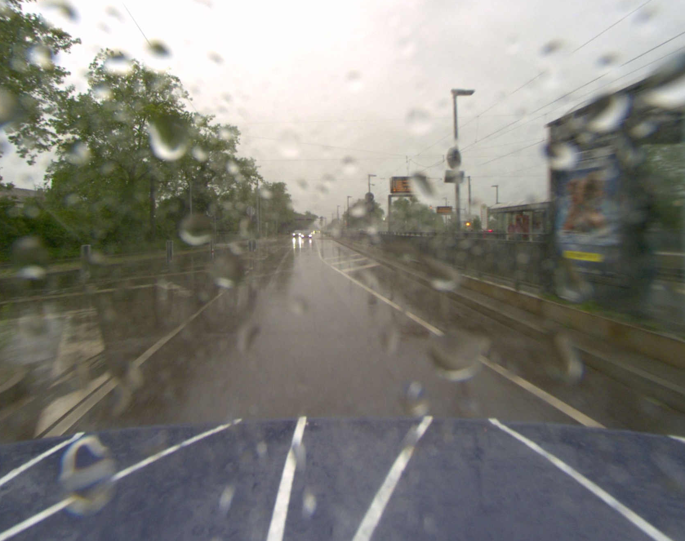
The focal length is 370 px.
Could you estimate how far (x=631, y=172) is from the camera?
4319 millimetres

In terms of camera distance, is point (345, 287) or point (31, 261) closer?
point (345, 287)

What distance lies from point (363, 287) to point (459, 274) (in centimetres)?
258

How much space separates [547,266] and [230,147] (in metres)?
37.5

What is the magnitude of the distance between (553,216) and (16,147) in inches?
810

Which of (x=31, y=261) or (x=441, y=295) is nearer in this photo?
(x=441, y=295)

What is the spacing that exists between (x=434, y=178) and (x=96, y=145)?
25149mm

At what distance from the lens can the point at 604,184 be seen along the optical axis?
15.5ft

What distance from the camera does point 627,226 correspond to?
176 inches

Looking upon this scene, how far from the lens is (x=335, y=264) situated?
1753 centimetres

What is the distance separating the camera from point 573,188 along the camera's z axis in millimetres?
5209

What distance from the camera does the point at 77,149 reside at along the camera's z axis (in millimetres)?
24383

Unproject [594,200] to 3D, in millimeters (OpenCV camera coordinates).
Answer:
(3057, -889, 4906)

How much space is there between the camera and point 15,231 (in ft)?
59.9

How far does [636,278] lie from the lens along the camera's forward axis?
4410mm

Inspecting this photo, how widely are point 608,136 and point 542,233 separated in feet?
78.9

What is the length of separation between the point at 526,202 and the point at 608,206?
22543 millimetres

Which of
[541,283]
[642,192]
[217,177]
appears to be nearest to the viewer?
[642,192]

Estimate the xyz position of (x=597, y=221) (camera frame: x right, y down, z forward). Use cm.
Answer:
(311, -63, 495)

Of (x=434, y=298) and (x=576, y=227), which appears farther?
(x=434, y=298)

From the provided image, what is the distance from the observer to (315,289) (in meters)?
10.2

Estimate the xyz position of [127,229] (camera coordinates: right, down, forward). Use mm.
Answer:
(-16922, -3165, 27044)

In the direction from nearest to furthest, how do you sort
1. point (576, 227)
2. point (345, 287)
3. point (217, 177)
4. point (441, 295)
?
point (576, 227) → point (441, 295) → point (345, 287) → point (217, 177)
